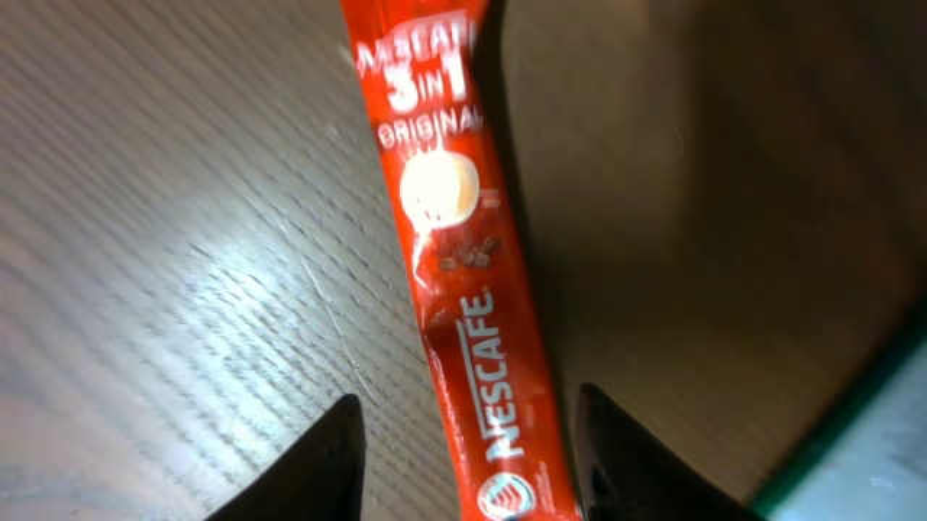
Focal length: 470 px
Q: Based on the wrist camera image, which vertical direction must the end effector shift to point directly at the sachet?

Up.

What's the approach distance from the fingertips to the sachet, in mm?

20mm.

